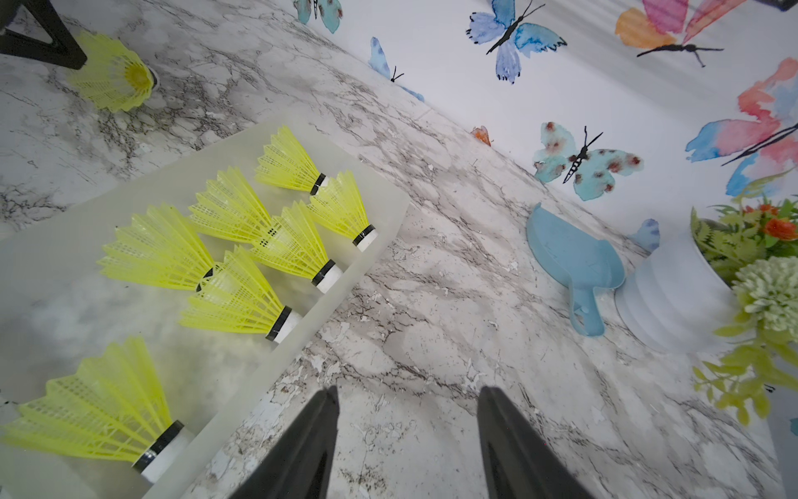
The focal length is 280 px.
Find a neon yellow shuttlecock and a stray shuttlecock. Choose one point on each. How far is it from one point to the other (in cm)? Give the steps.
Neon yellow shuttlecock: at (114, 80), depth: about 25.8 cm
Stray shuttlecock: at (237, 304), depth: about 19.0 cm
Offset across the image: about 23.7 cm
Depth offset = 25.8 - 19.0 = 6.8 cm
Total distance = sqrt(offset across the image^2 + depth offset^2) = sqrt(23.7^2 + 6.8^2) = 24.7 cm
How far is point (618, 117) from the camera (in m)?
0.39
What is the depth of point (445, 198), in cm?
38.7
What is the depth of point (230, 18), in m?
0.48
